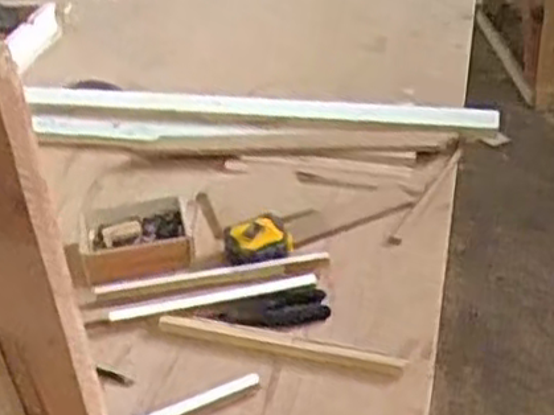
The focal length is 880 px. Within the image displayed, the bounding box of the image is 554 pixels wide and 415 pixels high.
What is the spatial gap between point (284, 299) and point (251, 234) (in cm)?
11.1

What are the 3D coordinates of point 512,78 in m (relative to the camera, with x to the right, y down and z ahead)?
(0.707, -0.387, 2.671)

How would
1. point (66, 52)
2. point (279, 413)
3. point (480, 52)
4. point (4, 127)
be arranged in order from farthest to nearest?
point (480, 52)
point (66, 52)
point (279, 413)
point (4, 127)

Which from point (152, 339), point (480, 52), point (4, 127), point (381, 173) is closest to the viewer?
point (4, 127)

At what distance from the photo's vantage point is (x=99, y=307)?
40.91 inches

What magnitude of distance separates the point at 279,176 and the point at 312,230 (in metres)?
0.11

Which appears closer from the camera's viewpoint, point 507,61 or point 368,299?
point 368,299

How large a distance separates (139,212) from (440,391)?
2.994ft

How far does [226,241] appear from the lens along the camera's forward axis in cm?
111.3

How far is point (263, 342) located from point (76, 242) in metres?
0.32

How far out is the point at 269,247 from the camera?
1100 millimetres

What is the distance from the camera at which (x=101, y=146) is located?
53.76 inches

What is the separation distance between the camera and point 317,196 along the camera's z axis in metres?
1.23

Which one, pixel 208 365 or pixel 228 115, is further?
pixel 228 115

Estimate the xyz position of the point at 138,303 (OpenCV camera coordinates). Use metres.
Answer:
(-0.166, 0.115, 1.045)

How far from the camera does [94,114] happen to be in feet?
4.70

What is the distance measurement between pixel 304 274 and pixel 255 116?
39.3 centimetres

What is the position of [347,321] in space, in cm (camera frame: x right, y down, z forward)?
(8.0, 13.1, 100.2)

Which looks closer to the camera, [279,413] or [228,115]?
[279,413]

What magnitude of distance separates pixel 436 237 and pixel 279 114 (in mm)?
358

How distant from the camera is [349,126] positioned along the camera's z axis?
133.2 centimetres

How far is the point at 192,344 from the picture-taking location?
98.6cm

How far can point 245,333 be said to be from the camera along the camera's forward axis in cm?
98.6
